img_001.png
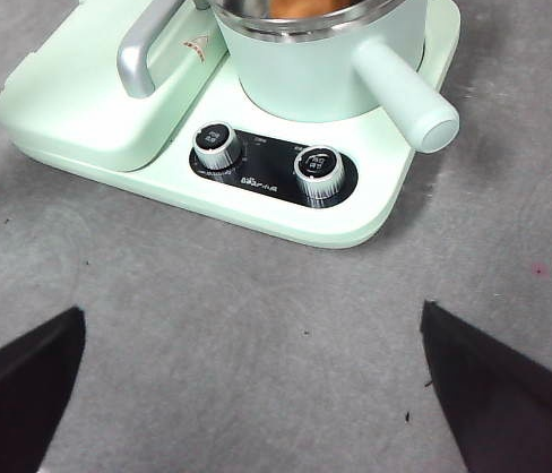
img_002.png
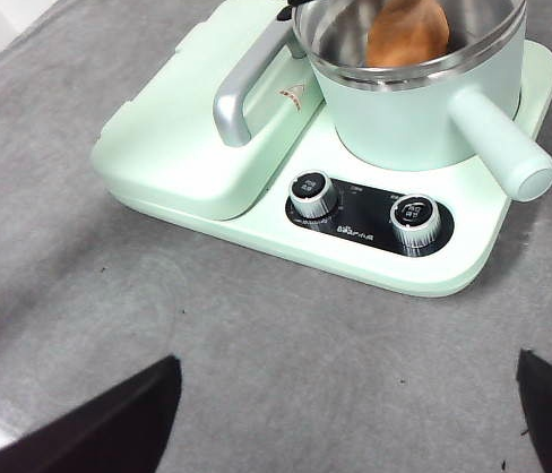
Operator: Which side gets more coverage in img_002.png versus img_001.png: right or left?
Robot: left
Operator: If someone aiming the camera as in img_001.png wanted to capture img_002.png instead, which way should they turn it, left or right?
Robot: left
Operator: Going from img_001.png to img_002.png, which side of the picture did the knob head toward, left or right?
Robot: right
